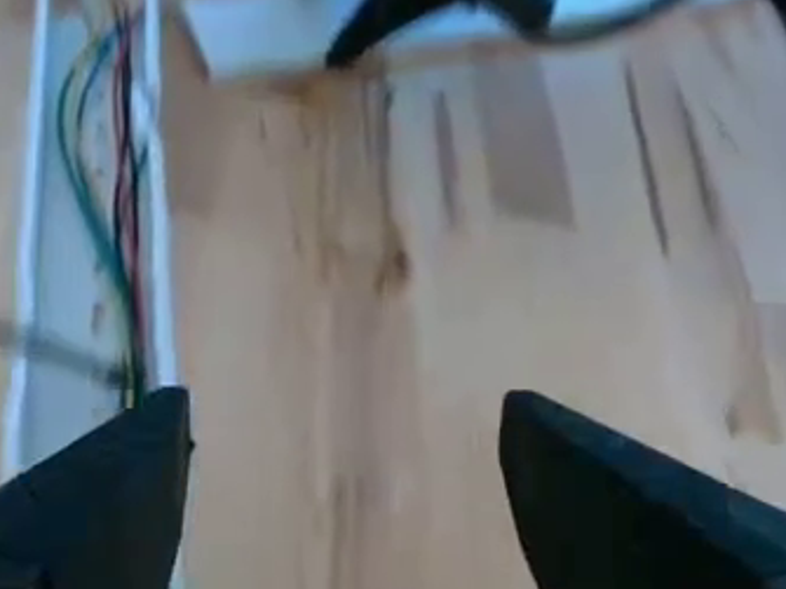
Tell the distance of the fingers tips to the tray located at [59, 282]. (in cm) 24.7
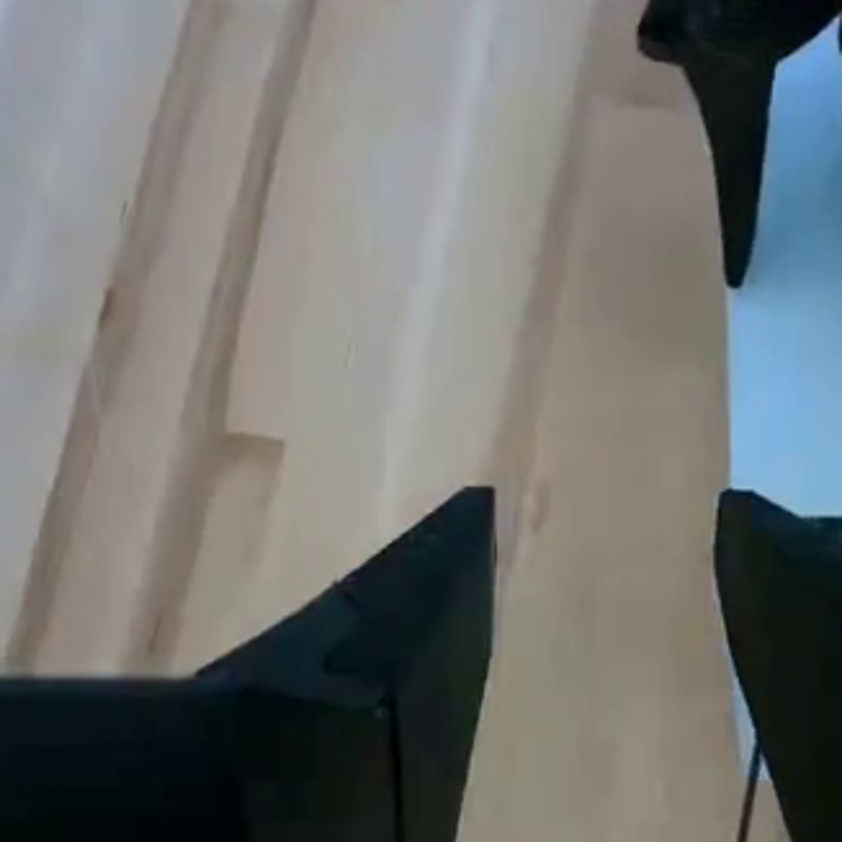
Tell the distance of the fingers tips to the duct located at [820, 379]. (in cm) 14.7
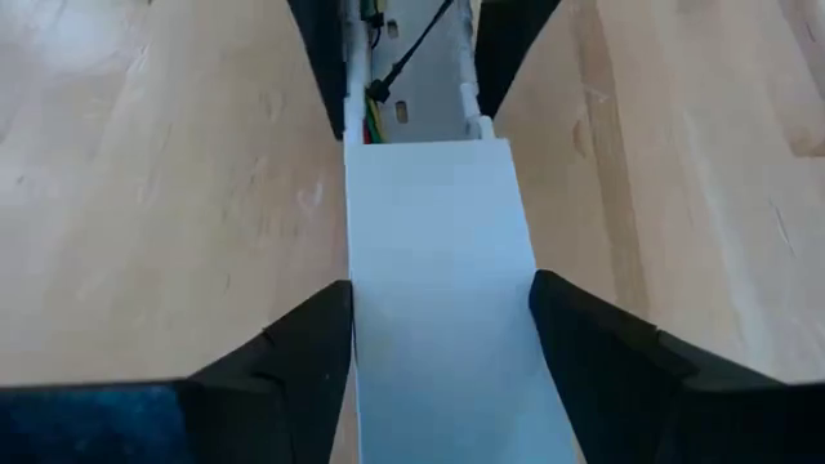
Tell the distance of the fingers tips to the plain white cover located at [438, 271]. (in cm) 1.1
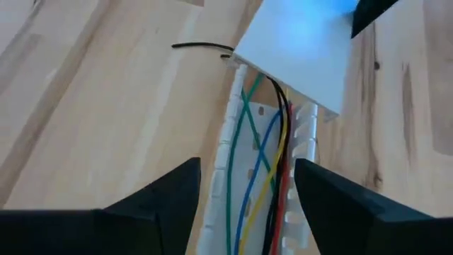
Tell the distance of the fingers tips to the thin black curved strip located at [200, 44]. (in cm) 14.8
